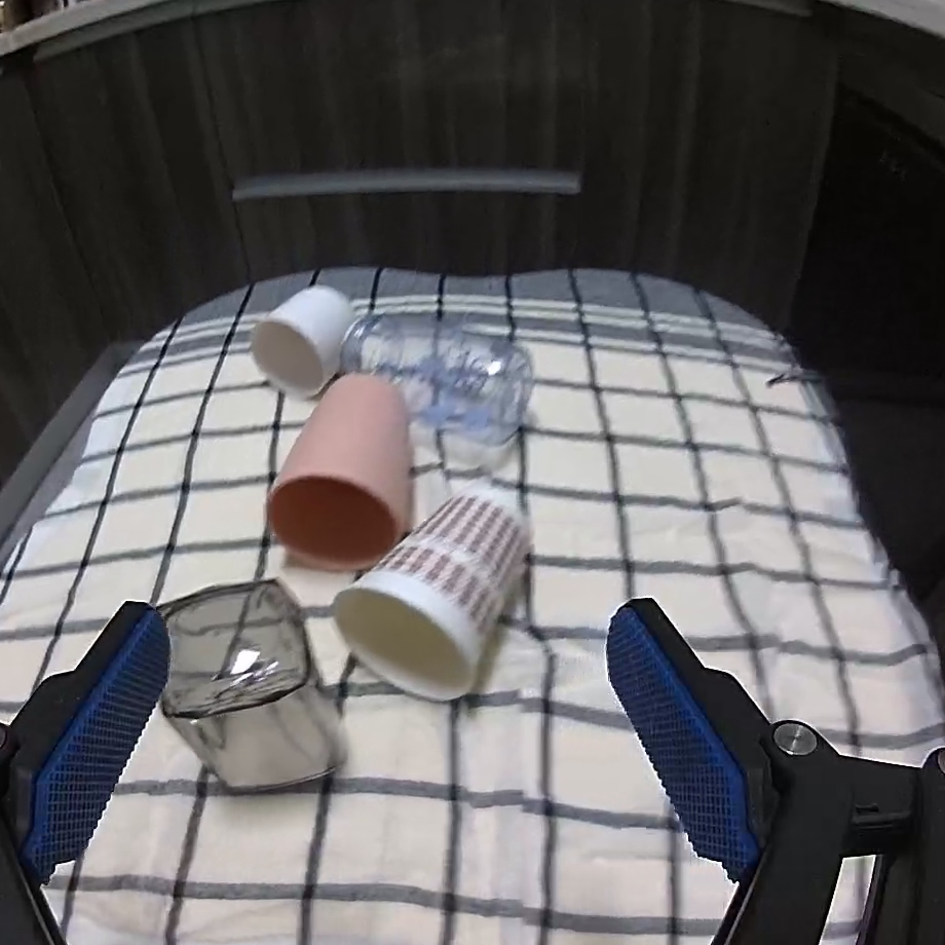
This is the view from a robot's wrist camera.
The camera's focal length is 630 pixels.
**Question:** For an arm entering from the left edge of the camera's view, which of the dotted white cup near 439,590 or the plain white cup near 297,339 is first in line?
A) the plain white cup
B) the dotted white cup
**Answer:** A

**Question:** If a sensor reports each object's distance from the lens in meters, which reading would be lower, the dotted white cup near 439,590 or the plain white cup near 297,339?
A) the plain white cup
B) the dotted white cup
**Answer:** B

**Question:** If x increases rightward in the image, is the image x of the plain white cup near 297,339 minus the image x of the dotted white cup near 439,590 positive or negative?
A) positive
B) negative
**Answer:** B

